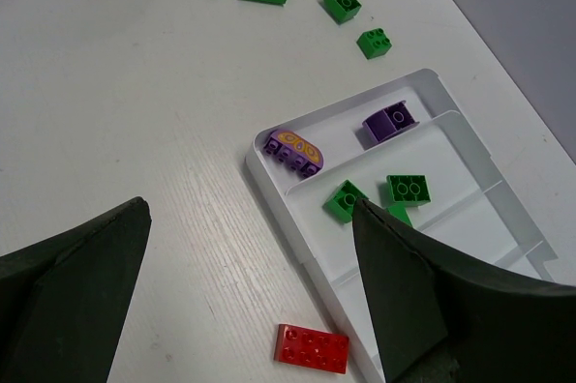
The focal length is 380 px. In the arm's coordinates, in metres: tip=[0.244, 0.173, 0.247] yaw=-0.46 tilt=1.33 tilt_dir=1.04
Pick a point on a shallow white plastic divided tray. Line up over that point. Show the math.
Shallow white plastic divided tray: at (475, 215)
Going straight down, the gripper lands at: (194, 283)
Offset right in the picture ≈ 0.329 m
Offset up in the picture ≈ 0.090 m
Picture right, in the arm's axes = (cos(yaw), sin(yaw)) = (cos(-0.46), sin(-0.46)) = (0.896, -0.444)
Picture up, in the arm's axes = (-sin(yaw), cos(yaw)) = (0.444, 0.896)
Move = offset right * picture right + offset up * picture up = 0.329 * (0.896, -0.444) + 0.090 * (0.444, 0.896) = (0.335, -0.065) m
Goal = tip + move = (0.244, 0.173) + (0.335, -0.065) = (0.579, 0.108) m
Length of the move = sqrt(0.335^2 + (-0.065)^2) = 0.341 m
Lined up before moving (within 0.02 m)? 0.341 >= 0.02, so no
